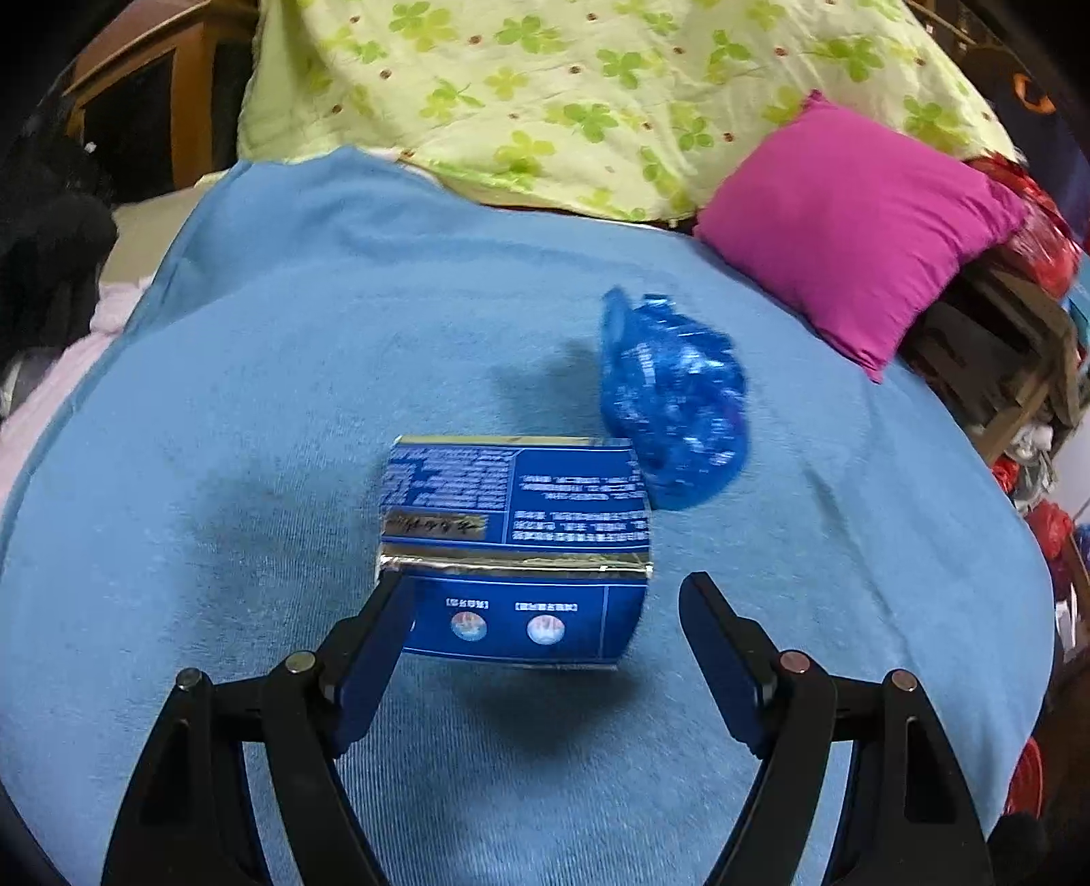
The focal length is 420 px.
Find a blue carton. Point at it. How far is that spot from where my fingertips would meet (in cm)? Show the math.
Where the fingertips would meet: pixel (543, 576), depth: about 13.1 cm
Blue carton: pixel (520, 542), depth: about 12.3 cm
Ahead = object depth - fingertip depth = 12.3 - 13.1 = -0.8 cm
Right of the fingertips: about -0.7 cm
Down from the fingertips: about -1.2 cm
Total distance = sqrt(ahead^2 + right^2 + down^2) = sqrt((-0.8)^2 + (-0.7)^2 + (-1.2)^2) = 1.6 cm
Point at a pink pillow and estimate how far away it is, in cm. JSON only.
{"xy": [845, 217], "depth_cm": 30.8}
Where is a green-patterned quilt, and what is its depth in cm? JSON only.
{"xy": [614, 109], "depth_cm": 56.2}
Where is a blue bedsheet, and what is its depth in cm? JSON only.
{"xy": [334, 306], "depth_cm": 26.4}
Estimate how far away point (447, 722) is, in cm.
11.4
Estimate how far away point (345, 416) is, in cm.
19.5
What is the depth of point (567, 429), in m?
0.209
